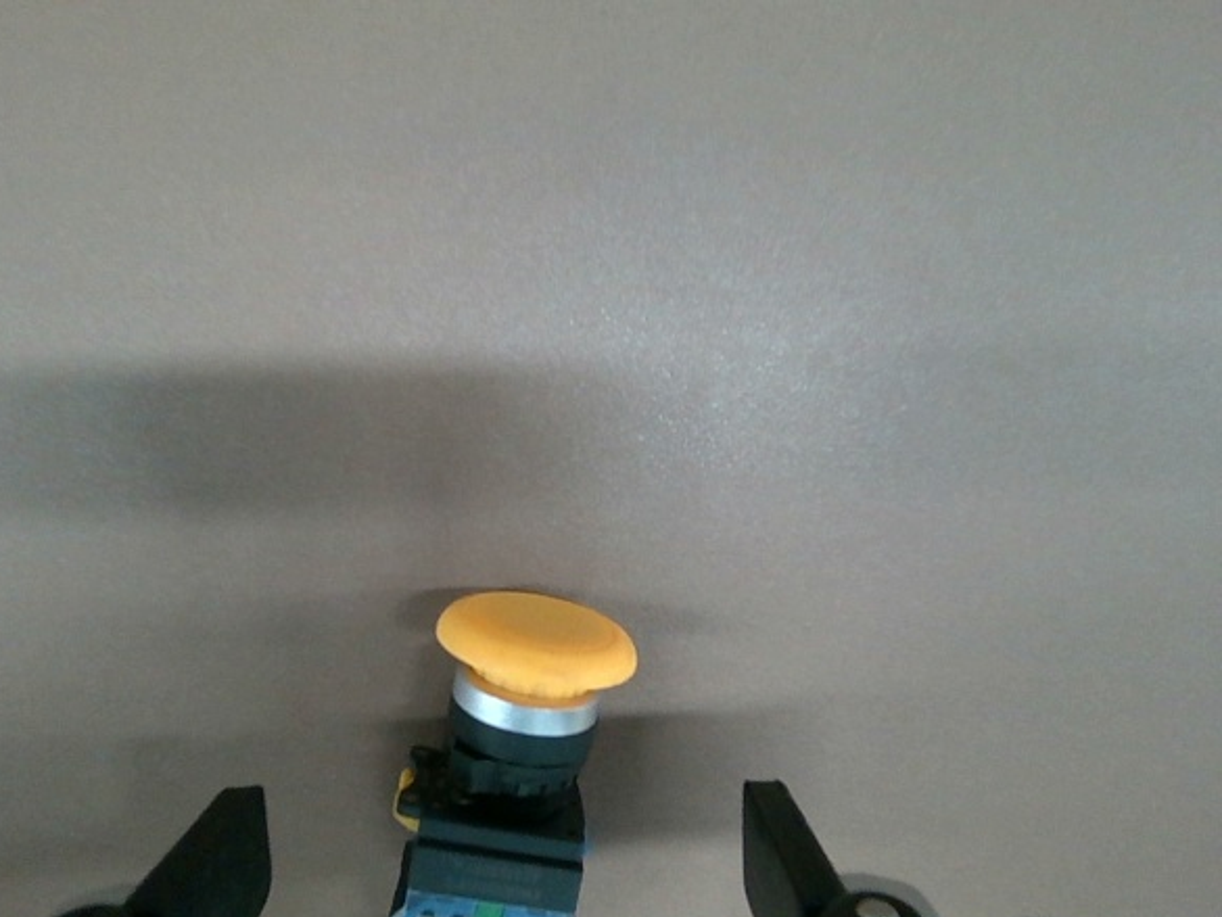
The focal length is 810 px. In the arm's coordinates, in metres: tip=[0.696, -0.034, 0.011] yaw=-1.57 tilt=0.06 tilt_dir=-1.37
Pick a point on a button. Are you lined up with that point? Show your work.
Button: pixel (506, 784)
Where the gripper would land: (505, 798)
Error right in the image ≈ 0.000 m
Error up in the image ≈ 0.007 m
Image right, in the arm's axes = (cos(yaw), sin(yaw)) = (cos(-1.57), sin(-1.57)) = (0.001, -1.000)
Image up, in the arm's axes = (-sin(yaw), cos(yaw)) = (1.000, 0.001)
Move = error right × image right + error up × image up = 0.000 × (0.001, -1.000) + 0.007 × (1.000, 0.001) = (0.007, 0.000) m
Goal = tip + move = (0.696, -0.034) + (0.007, 0.000) = (0.703, -0.034) m
Distance to move = √(0.007² + 0.000²) = 0.007 m
Lined up (within 0.02 m)? 0.007 < 0.02, so yes
